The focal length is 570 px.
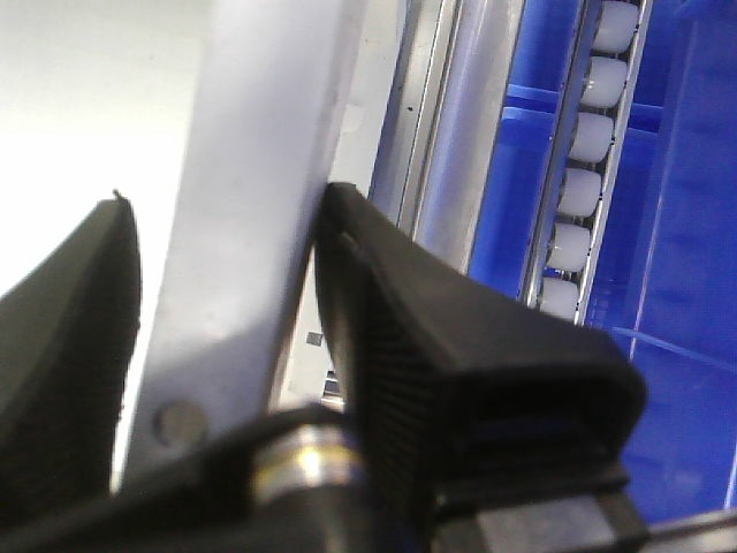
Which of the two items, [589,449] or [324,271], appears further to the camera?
[324,271]

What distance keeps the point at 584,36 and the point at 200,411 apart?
330 mm

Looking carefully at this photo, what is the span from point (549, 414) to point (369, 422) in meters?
0.033

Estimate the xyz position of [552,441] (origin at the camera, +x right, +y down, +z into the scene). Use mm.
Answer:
(21, 21, 65)

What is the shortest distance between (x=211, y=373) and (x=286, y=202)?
29mm

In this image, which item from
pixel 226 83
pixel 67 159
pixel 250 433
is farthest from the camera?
pixel 67 159

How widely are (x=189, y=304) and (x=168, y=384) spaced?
12mm

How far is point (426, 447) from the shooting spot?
6.5cm

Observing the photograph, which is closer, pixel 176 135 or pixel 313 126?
pixel 313 126

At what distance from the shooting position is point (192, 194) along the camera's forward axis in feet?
0.295

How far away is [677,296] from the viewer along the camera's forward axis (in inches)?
11.55

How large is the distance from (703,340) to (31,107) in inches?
13.70

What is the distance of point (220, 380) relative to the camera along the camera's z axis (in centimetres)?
8.8

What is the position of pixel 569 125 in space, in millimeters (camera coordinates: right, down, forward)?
(116, -76, 329)

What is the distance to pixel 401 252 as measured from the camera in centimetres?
9.0

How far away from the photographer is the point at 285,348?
0.094m

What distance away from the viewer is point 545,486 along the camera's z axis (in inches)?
2.45

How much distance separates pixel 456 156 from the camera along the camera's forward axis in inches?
11.64

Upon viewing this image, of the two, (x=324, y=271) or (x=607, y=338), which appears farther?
(x=324, y=271)

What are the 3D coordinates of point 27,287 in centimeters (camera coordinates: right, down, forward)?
(-4.8, 0.4, 8.2)

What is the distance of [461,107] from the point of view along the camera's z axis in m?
0.297

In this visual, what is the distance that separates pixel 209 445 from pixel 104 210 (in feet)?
0.212

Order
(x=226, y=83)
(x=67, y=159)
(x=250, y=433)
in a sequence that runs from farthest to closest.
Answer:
(x=67, y=159) → (x=226, y=83) → (x=250, y=433)
